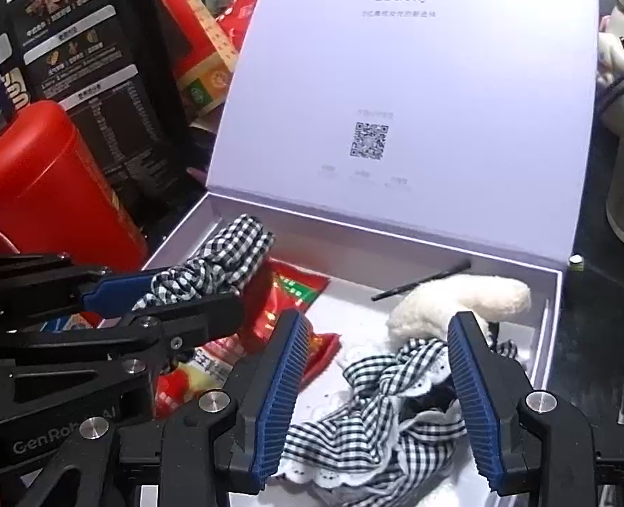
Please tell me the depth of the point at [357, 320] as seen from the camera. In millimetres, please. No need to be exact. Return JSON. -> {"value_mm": 246}
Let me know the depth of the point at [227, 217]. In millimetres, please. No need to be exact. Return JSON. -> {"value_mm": 279}
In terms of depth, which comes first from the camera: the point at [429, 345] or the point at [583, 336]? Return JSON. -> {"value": "point at [429, 345]"}
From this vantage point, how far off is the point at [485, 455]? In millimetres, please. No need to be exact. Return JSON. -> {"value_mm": 68}
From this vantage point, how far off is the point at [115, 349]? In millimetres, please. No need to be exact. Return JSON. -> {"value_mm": 117}
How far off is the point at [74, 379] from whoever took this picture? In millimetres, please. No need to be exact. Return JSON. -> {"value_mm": 99}
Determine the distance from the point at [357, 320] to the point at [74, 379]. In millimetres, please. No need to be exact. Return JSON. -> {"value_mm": 175}
